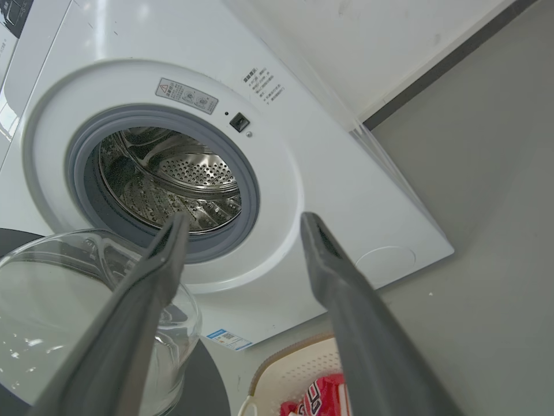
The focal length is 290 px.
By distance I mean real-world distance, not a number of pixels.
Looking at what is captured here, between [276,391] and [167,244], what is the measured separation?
592mm

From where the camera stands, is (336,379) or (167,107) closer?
(167,107)

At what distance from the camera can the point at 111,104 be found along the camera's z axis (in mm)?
376

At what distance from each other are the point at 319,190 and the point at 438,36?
727 mm

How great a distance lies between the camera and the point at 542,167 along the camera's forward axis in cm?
57.9

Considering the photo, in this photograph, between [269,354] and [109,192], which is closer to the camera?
[109,192]

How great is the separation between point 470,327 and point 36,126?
0.780m

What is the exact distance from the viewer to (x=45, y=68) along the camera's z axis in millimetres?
334

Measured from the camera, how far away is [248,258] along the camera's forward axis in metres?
0.584

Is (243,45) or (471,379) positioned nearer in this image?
(243,45)

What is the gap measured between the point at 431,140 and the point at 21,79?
2.950 ft

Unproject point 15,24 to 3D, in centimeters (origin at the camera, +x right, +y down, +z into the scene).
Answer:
(-33.0, -23.4, 30.5)

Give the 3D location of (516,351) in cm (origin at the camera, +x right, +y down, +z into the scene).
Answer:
(35.4, 21.3, 45.2)

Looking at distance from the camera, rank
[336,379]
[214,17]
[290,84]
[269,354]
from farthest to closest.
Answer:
[269,354]
[336,379]
[290,84]
[214,17]

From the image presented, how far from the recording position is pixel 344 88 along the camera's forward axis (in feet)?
3.069

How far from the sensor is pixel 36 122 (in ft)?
1.267

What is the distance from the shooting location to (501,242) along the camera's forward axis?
556mm

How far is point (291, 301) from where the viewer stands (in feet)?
2.167

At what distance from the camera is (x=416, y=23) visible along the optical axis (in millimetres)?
832

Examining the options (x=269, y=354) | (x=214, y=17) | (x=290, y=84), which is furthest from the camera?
(x=269, y=354)

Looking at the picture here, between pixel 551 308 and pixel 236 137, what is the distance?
531mm

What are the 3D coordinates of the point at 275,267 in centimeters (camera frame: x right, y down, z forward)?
(-0.6, 12.0, 57.9)

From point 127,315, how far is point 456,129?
893mm
